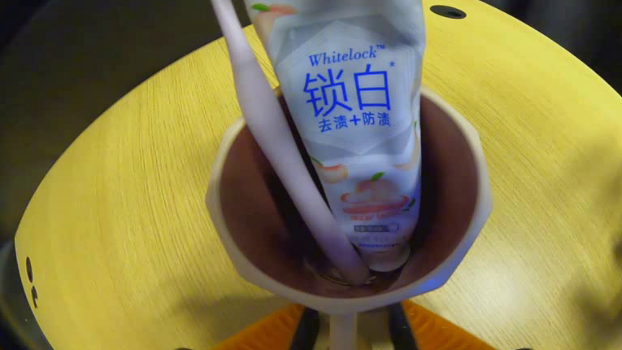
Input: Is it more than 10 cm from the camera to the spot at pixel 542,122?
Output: yes
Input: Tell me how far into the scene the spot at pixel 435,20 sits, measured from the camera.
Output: 25 cm
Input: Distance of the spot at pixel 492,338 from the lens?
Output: 11 cm
